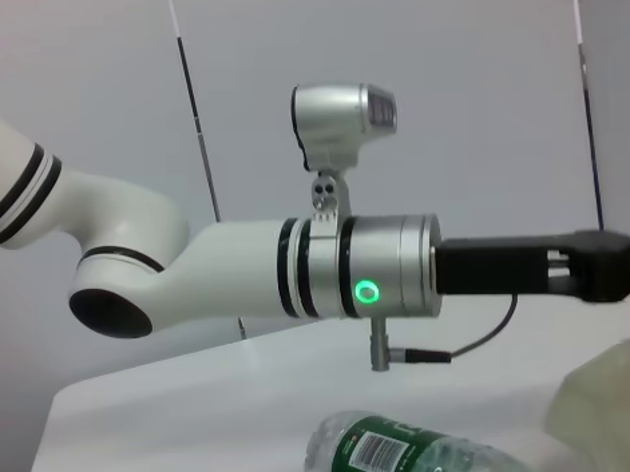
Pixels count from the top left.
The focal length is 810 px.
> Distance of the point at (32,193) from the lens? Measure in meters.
0.473
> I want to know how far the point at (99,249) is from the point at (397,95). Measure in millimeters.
431
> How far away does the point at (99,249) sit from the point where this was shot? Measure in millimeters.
486
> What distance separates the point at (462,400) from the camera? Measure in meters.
0.599
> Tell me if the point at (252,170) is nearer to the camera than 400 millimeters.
nope
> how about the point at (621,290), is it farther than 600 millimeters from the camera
nope
